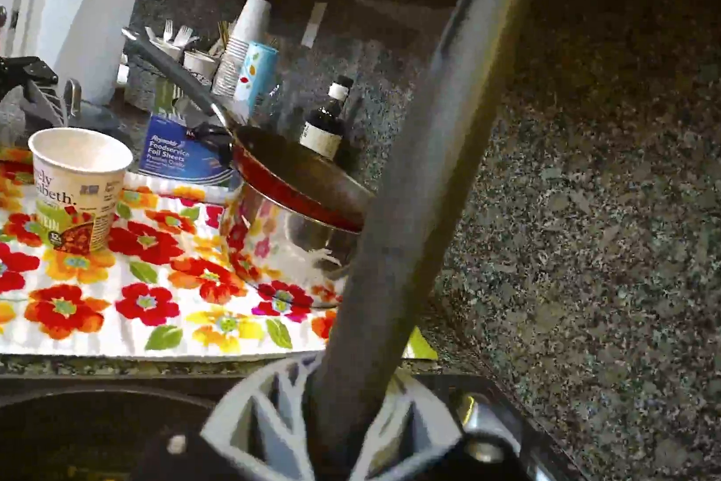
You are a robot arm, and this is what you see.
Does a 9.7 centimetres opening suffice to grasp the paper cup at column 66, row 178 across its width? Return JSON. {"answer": true}
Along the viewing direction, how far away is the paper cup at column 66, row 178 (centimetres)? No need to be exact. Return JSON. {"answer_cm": 34}
